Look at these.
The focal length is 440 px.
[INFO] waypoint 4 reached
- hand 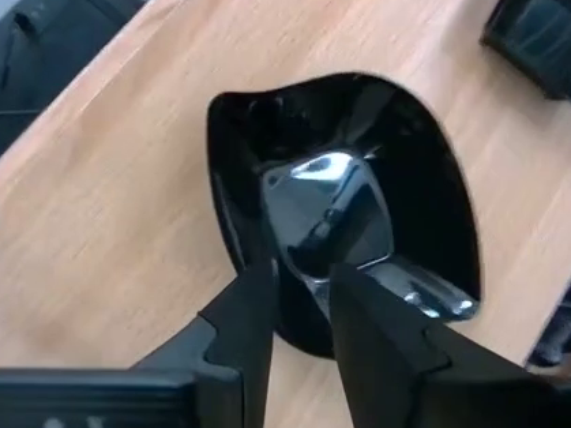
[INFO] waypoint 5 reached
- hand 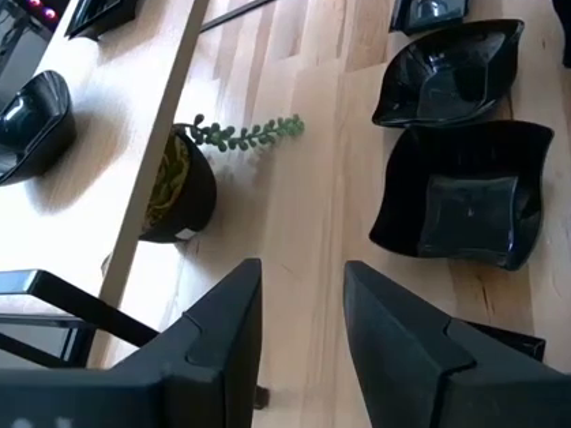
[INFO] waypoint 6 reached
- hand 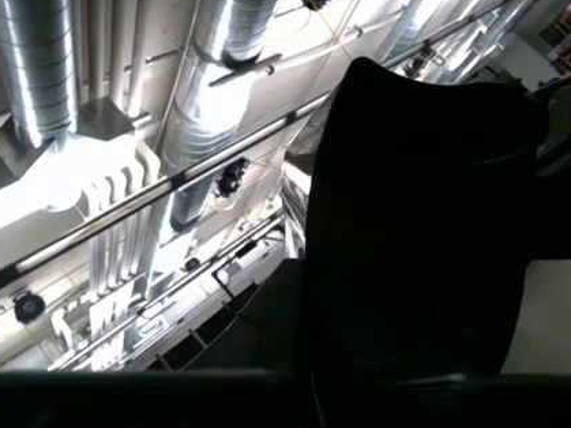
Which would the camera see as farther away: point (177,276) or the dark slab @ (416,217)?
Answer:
point (177,276)
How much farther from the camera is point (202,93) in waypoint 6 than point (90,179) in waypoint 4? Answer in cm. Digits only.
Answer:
270.4
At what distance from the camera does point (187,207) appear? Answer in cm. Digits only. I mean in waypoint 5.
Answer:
37.3
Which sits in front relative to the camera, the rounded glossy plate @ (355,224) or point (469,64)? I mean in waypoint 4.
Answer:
rounded glossy plate @ (355,224)
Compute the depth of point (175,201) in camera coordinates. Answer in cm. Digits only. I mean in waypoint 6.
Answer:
352.1
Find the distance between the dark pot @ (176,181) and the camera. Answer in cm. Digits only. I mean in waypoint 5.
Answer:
35.4
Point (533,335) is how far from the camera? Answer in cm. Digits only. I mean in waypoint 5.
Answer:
23.1
